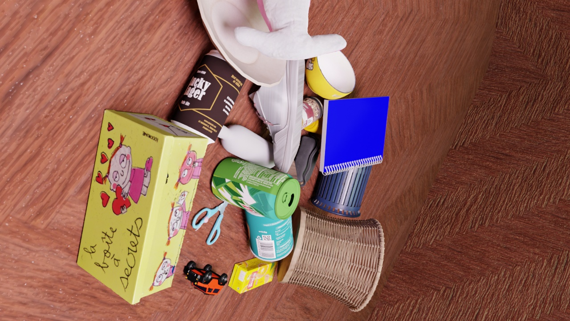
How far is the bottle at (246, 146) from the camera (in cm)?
73.8
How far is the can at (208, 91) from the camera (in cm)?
61.0
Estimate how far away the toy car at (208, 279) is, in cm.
78.5
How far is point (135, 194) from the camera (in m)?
0.494
